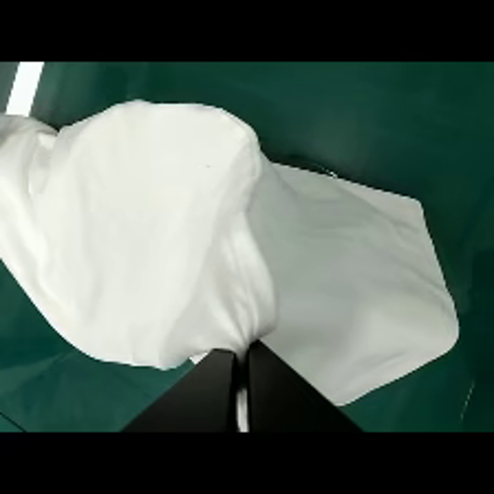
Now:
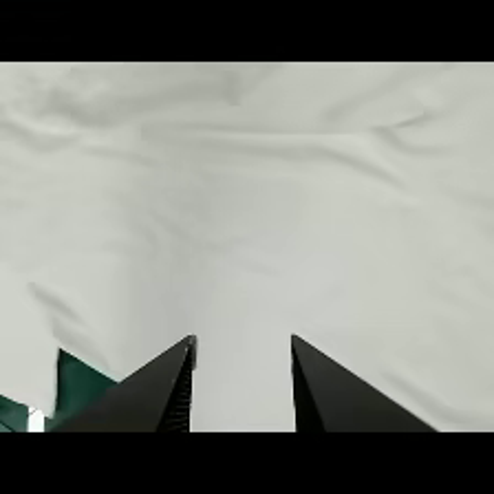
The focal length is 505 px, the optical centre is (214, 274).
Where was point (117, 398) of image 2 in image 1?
on the gripper
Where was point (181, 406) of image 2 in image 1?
on the gripper
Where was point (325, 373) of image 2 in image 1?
on the gripper
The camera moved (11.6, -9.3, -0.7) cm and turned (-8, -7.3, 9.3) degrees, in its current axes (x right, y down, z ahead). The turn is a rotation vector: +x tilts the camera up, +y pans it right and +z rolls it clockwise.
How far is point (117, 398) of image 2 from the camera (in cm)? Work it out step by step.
Same point in image 1: it moves with the camera, so can't triangulate
Estimated depth ≈ 11.9 cm
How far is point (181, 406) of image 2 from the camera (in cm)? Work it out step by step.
Same point in image 1: it moves with the camera, so can't triangulate
Estimated depth ≈ 14.5 cm
